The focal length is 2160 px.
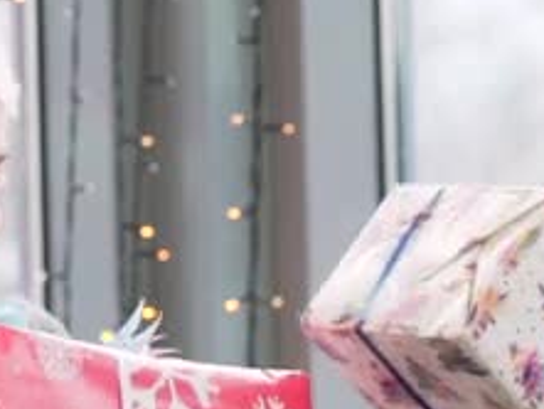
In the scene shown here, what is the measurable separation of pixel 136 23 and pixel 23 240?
1.44ft

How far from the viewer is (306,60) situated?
145 inches

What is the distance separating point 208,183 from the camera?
146 inches

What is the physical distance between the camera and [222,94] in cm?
373

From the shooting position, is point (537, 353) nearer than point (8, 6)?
Yes

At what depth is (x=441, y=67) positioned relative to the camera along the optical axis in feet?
12.1

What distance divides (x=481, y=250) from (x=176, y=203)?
2170mm

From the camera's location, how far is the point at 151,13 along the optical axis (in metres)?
3.83

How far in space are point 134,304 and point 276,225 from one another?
29 centimetres

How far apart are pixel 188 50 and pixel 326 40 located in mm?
245

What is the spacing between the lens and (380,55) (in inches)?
147

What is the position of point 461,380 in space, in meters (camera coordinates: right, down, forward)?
(0.14, 0.13, 1.62)

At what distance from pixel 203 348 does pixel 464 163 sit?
1.80 feet

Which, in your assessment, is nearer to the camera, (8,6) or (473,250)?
(473,250)

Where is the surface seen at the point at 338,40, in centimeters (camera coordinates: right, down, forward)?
(11, -28, 371)

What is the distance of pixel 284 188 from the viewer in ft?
12.2

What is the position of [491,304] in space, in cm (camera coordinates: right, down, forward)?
(16, 7, 158)

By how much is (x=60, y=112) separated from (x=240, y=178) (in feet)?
1.10

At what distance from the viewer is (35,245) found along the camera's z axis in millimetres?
3730

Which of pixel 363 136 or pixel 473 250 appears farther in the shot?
pixel 363 136

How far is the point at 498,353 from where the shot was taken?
5.15ft
